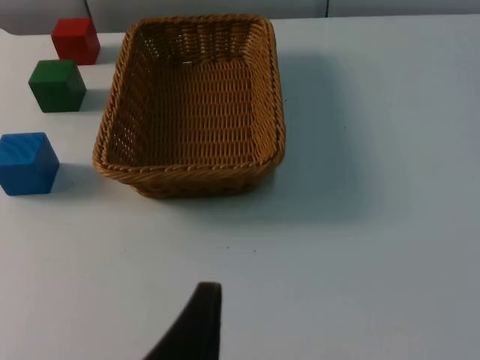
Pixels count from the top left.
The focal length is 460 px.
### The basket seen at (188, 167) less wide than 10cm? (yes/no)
No

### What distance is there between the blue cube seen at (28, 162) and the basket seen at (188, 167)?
Around 17.7cm

